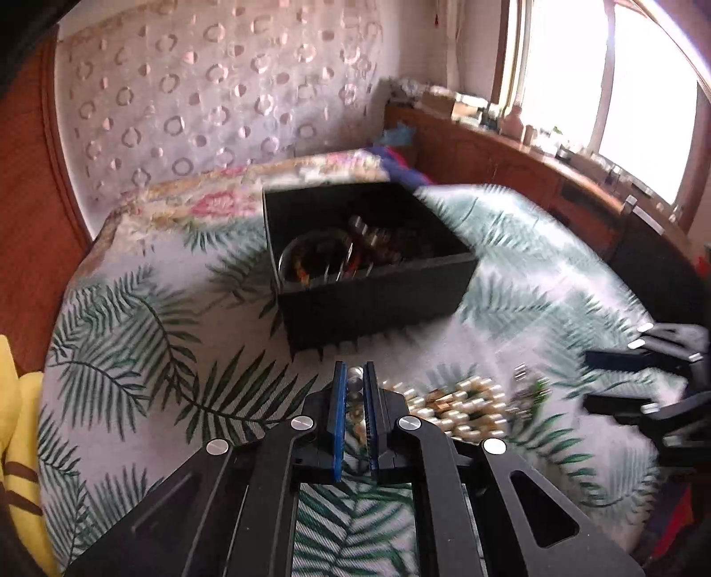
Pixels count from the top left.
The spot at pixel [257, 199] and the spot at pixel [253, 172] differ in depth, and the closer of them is the spot at pixel [257, 199].
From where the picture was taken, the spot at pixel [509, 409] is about 0.147 metres away.
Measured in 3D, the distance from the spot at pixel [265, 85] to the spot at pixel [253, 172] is 0.894 metres.
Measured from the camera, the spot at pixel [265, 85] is 1.331 metres away.
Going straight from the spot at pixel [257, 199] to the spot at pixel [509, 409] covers 0.999 metres.
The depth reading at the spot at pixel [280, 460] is 0.061 metres.
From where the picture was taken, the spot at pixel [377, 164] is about 1.195 metres away.
